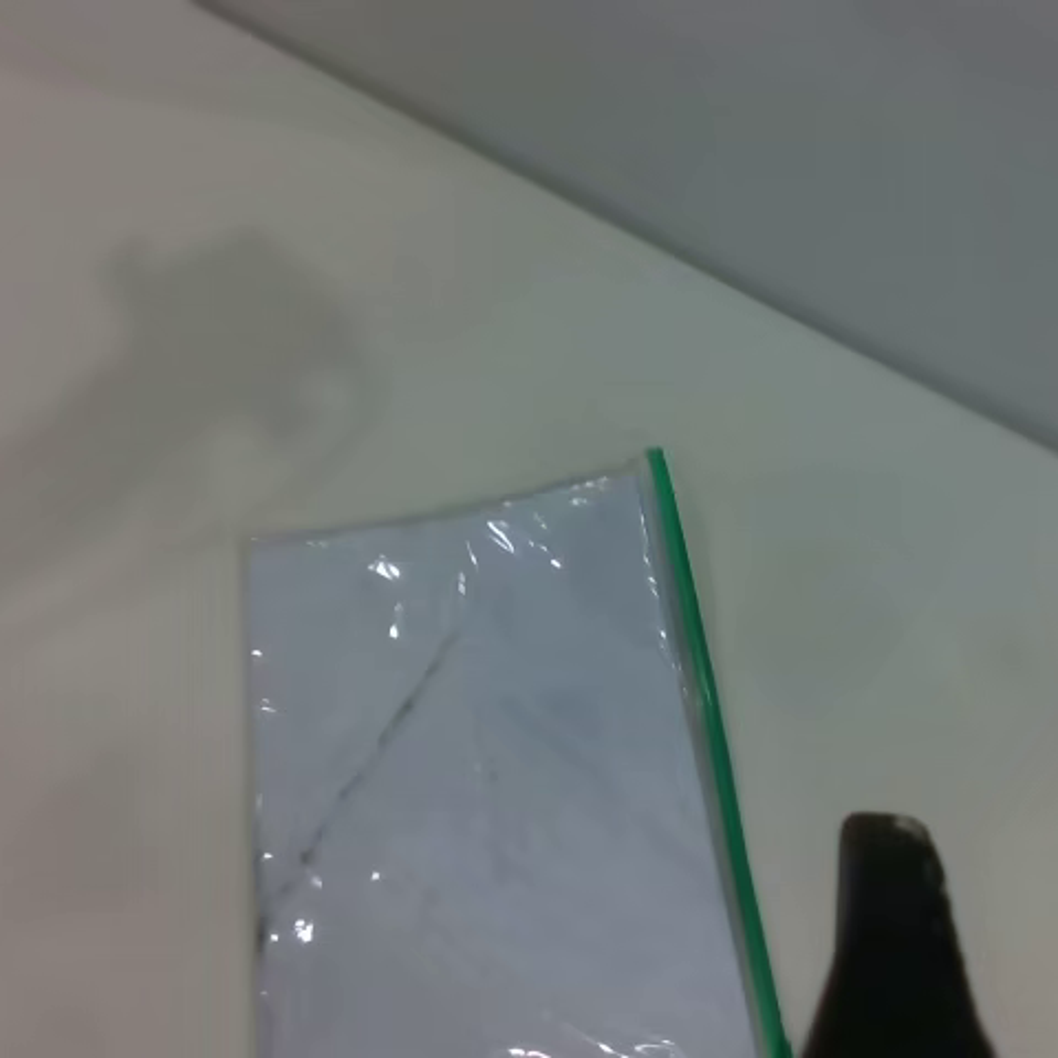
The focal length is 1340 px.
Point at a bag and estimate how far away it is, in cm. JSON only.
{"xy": [479, 770], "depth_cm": 66.8}
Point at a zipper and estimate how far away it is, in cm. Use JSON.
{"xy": [710, 748], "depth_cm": 67.7}
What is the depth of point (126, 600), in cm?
70.7
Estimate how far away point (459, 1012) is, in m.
0.61
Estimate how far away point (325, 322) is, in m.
0.80
